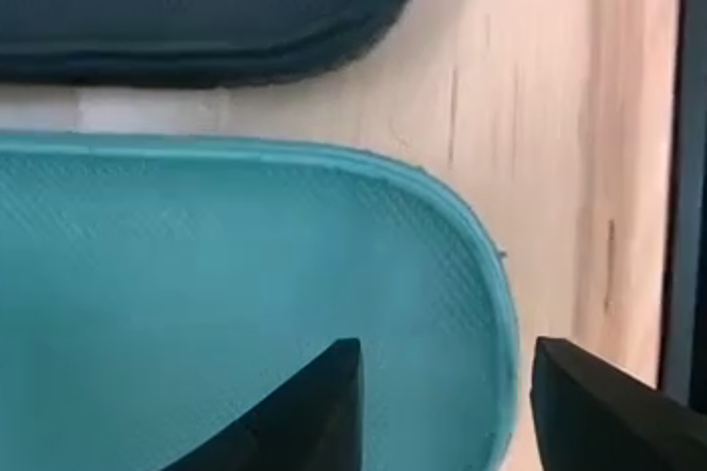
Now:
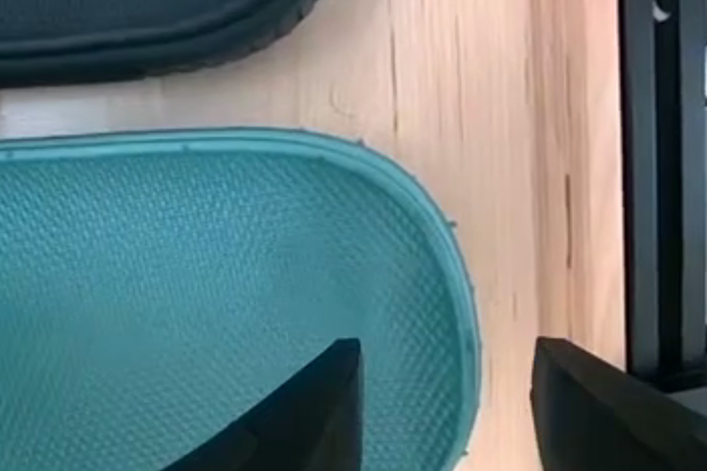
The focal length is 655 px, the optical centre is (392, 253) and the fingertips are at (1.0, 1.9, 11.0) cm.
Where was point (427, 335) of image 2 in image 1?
[467, 361]
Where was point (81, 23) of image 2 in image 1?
[176, 32]
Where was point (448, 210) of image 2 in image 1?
[499, 241]
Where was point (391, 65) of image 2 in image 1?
[451, 100]
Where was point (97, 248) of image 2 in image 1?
[162, 247]
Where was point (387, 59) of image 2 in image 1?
[448, 94]
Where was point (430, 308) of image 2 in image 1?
[473, 335]
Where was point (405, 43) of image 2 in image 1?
[467, 81]
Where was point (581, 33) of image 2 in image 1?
[637, 84]
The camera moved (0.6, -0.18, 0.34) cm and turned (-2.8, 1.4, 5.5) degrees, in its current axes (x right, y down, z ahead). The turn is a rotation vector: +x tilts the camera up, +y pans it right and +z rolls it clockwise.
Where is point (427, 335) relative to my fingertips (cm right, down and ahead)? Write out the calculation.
Same point in image 1: (467, 361)
Lens distortion: small
Without the rotation = (467, 361) rotated by (2.8, -1.4, -5.5) degrees = (459, 321)
Parallax in x = 459 - 427 = 32 px
Pixels from centre = 459 - 392 = 67 px
Depth = (focal length * move right - pixels from centre * move ahead) / parallax = (655 * 0.6 - 67 * 0.34) / 32 = (393 - 22.78) / 32 = 370.22 / 32 = 11.6 cm
Right of the camera = (x - centre x) * depth / focal length = (427 - 392) * 11.6 / 655 = 0.6 cm
Down from the camera = (y - centre y) * depth / focal length = (335 - 253) * 11.6 / 655 = 1.5 cm
From the fingertips = (right, down, depth) - fingertips = (0.6, 1.5, 11.6) - (1.0, 1.9, 11.0) = (-0.4, -0.4, 0.6) cm
Between the fingers? maybe
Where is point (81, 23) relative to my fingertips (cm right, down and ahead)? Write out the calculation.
Same point in image 1: (176, 32)
Lens distortion: small
Without the rotation = (176, 32) rotated by (2.8, -1.4, -5.5) degrees = (132, 17)
Parallax in x = 132 - 81 = 51 px
Pixels from centre = 132 - 392 = -260 px
Depth = (focal length * move right - pixels from centre * move ahead) / parallax = (655 * 0.6 - (-260) * 0.34) / 51 = (393 - (-88.4)) / 51 = 481.4 / 51 = 9.4 cm
Right of the camera = (x - centre x) * depth / focal length = (81 - 392) * 9.4 / 655 = -4.5 cm
Down from the camera = (y - centre y) * depth / focal length = (23 - 253) * 9.4 / 655 = -3.3 cm
From the fingertips = (right, down, depth) - fingertips = (-4.5, -3.3, 9.4) - (1.0, 1.9, 11.0) = (-5.5, -5.2, -1.6) cm
Between the fingers? no
